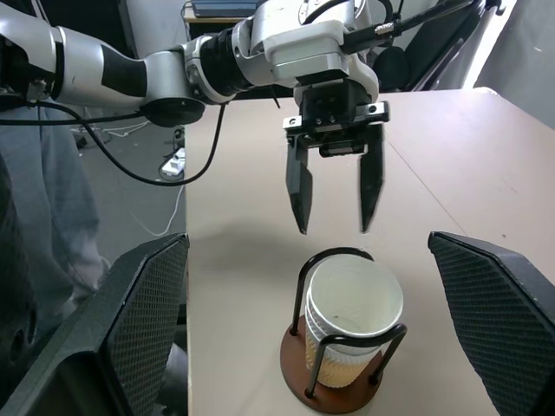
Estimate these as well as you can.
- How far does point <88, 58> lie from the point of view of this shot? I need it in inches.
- 12.2 inches
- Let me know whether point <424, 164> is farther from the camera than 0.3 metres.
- yes
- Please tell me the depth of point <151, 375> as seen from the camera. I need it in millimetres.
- 72 millimetres
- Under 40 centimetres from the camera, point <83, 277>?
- no
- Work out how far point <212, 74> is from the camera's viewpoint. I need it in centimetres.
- 35.2 centimetres
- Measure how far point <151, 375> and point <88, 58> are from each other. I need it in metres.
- 0.327 metres
